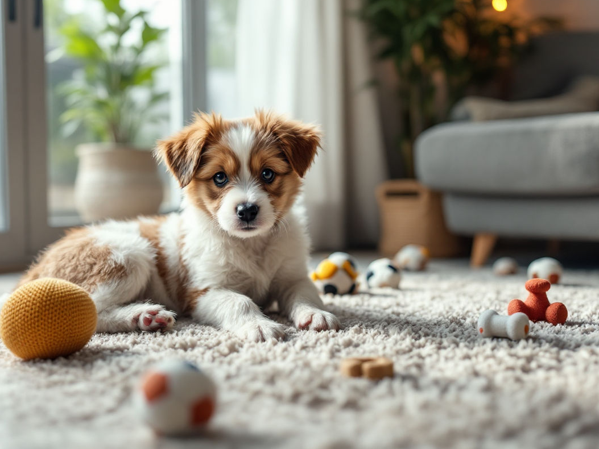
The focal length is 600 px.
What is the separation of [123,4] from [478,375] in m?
3.47

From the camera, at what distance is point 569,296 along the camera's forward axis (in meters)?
2.14

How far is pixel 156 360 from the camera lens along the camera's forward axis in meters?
1.32

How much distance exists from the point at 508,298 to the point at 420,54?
98.7 inches

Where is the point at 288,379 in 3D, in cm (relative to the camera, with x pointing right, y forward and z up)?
(-2, 116, -30)

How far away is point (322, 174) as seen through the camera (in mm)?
4191

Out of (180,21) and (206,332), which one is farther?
(180,21)

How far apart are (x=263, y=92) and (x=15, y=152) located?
1.60 meters

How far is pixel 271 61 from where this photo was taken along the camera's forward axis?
160 inches

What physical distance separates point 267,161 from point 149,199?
6.44 feet

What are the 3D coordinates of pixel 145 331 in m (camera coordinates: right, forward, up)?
(-0.42, 1.65, -0.29)

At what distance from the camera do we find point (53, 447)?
2.92ft

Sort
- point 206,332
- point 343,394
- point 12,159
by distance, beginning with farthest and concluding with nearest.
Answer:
point 12,159
point 206,332
point 343,394

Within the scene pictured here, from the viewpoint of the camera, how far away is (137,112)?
3.90 meters

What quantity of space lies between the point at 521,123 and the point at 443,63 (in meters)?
1.33

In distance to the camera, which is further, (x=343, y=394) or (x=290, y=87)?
(x=290, y=87)

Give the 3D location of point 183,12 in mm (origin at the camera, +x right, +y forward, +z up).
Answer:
(-791, 4098, 1445)

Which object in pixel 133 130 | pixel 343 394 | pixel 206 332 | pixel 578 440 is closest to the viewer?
pixel 578 440

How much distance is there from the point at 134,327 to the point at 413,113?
3.06m

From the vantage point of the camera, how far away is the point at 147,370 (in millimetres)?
1085

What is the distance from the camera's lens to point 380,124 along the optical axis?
459 cm

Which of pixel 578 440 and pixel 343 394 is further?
pixel 343 394

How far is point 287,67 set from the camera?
4.07 m
